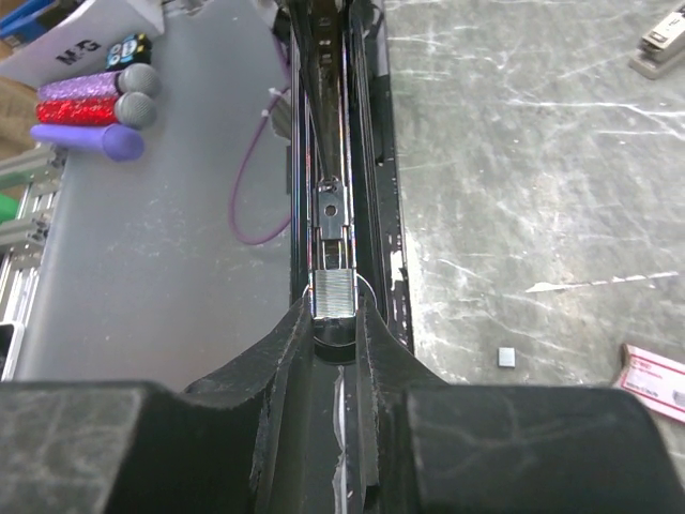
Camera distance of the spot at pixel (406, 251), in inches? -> 16.0 in.
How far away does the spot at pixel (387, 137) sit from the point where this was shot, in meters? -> 0.457 m.
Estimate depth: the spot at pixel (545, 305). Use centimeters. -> 34.9 cm.
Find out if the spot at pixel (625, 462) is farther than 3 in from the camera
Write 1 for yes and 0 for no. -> 0
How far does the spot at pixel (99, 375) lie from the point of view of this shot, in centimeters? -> 47.8 cm.
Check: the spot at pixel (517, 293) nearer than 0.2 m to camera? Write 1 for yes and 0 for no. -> 0
